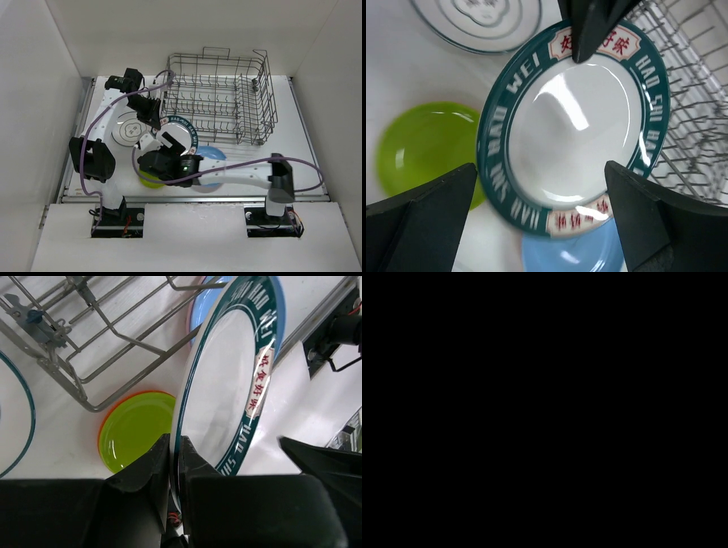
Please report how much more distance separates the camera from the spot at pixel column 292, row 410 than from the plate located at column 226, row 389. 36.3 centimetres
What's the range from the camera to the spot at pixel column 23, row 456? 28.3 centimetres
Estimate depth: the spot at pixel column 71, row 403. 28.9 centimetres
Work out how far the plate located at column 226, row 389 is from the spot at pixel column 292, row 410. 43.8 centimetres
